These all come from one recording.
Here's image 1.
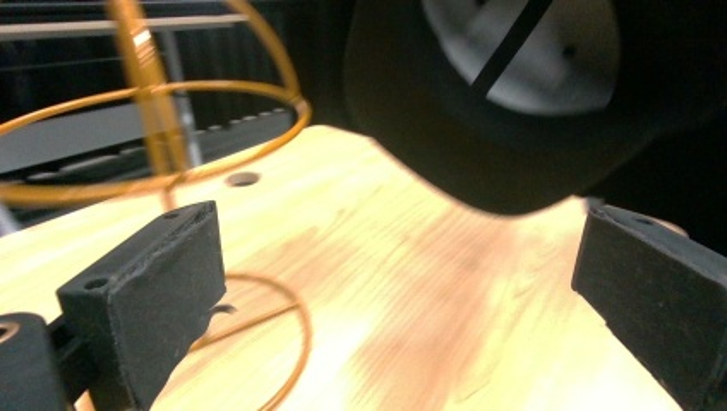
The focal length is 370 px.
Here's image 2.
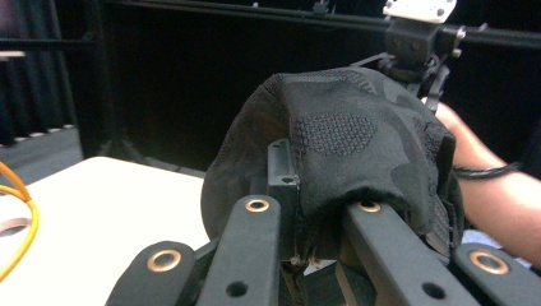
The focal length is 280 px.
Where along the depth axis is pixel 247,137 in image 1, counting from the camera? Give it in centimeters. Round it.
Roughly 239 centimeters.
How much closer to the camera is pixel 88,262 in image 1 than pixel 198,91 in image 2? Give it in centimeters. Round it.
75 centimeters.
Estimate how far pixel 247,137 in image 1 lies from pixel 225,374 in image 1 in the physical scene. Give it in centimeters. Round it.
Roughly 228 centimeters.
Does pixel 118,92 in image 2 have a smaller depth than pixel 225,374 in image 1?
No.
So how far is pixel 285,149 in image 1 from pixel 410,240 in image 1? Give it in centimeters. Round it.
Roughly 32 centimeters.
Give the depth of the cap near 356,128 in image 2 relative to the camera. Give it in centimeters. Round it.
Roughly 9 centimeters.
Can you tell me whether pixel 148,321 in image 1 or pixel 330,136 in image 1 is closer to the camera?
Pixel 148,321 in image 1.
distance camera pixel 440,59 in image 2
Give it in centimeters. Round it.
Roughly 25 centimeters.
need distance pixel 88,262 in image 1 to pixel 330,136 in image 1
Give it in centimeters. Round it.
Roughly 43 centimeters.
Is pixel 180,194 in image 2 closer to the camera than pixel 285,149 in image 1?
Yes.
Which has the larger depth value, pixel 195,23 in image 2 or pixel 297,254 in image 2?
Pixel 195,23 in image 2.
